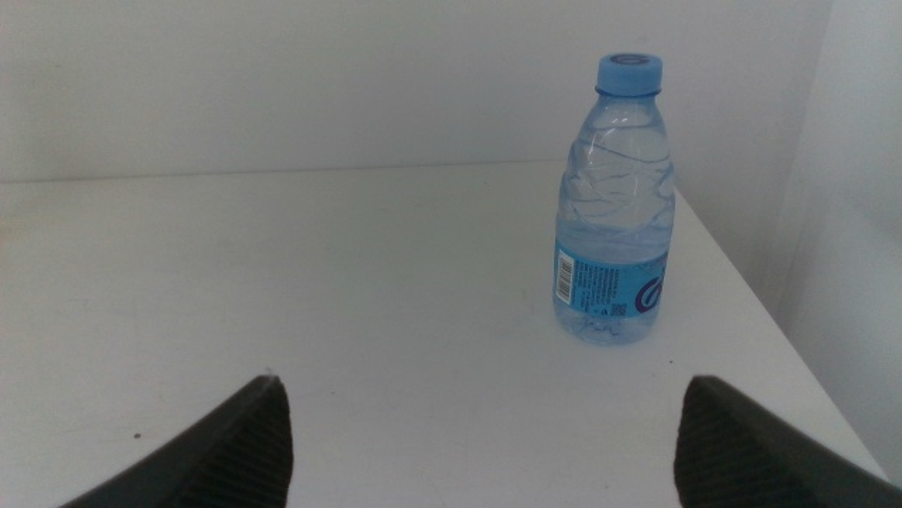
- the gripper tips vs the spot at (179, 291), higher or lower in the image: lower
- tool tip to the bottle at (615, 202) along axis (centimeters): 23.3
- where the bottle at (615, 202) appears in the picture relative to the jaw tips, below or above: above
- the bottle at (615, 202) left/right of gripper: right
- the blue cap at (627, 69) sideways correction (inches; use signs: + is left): -3.1
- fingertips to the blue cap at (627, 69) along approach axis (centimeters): 22.2
